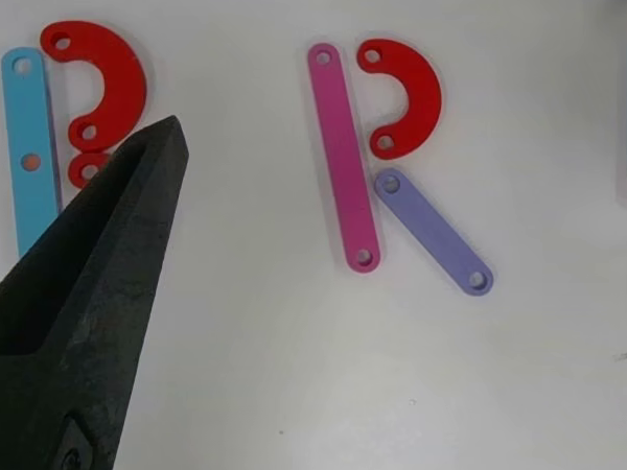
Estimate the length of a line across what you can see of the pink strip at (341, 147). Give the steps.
Real size ~ 13.0 cm
Opposite edges: (321, 43), (367, 272)
Size in pixels = sqrt((367 - 321)**2 + (272 - 43)**2) = 234 px
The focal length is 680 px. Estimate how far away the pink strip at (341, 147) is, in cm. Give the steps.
Distance from the camera = focal length * real size / size in pixels = 680 * 13.0 / 234 = 37.8 cm
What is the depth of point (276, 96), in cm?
37.5
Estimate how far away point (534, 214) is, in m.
0.387
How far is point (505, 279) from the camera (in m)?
0.378
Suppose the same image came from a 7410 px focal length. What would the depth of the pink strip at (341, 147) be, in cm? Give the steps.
Distance from the camera = focal length * real size / size in pixels = 7410 * 13.0 / 234 = 411.7 cm
